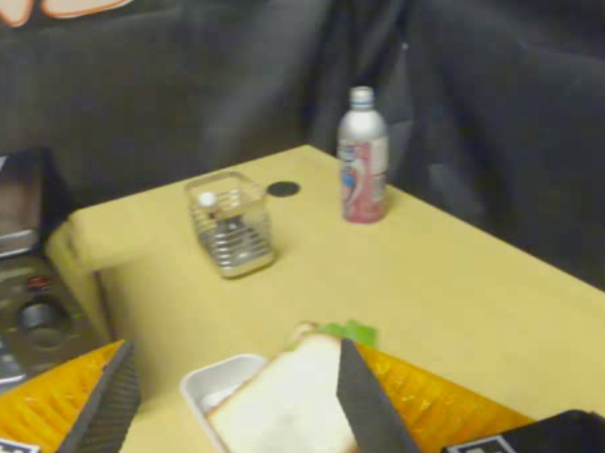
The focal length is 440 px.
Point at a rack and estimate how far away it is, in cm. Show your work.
Position in the image: (232, 223)
Opposite edges: (196, 231), (269, 217)
Size in pixels = √((269 − 196)² + (231 − 217)²) = 74 px
Physical size ≈ 8.1 cm
Distance = focal length × physical size / size in pixels = 440 × 8.1 / 74 = 48.2 cm
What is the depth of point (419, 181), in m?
1.072
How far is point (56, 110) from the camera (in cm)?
65.8
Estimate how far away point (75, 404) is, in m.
0.094
